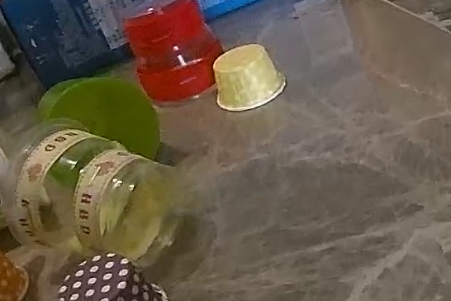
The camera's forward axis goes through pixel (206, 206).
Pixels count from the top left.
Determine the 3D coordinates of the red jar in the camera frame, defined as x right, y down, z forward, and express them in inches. [-0.5, -4.1, 17.4]
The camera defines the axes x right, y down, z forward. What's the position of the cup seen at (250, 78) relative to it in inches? [1.6, -2.9, 16.2]
